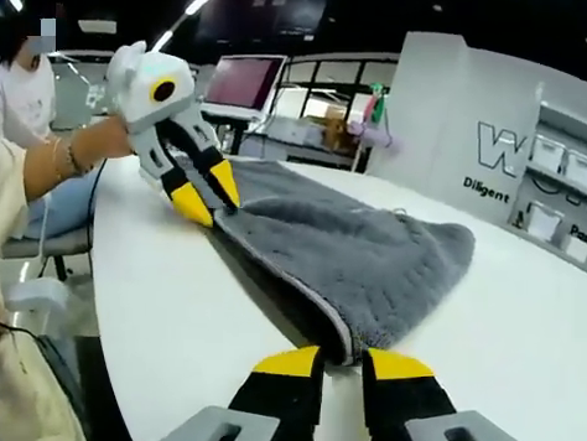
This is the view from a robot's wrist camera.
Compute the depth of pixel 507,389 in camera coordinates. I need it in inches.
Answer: Maybe 3.7 in.
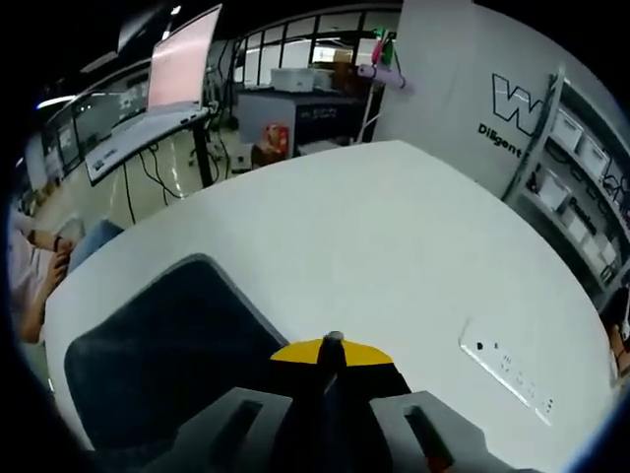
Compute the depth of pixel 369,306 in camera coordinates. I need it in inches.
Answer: Maybe 8.4 in.
